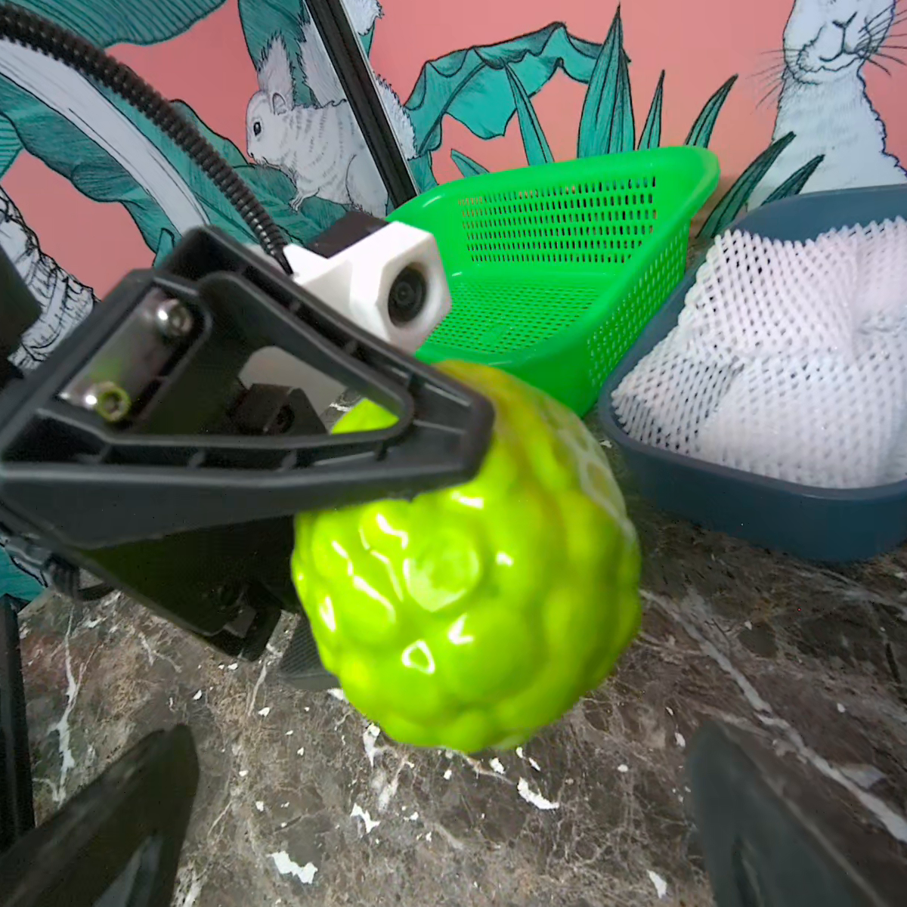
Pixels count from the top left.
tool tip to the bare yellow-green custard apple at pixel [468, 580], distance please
0.036 metres
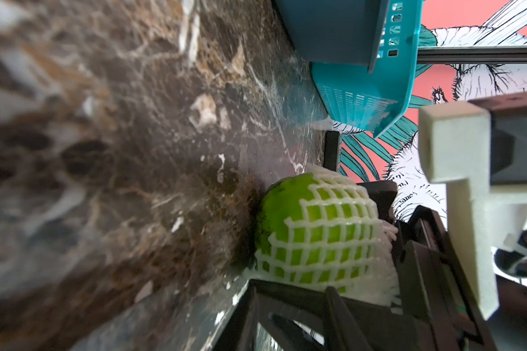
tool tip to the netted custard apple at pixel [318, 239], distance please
0.033 metres
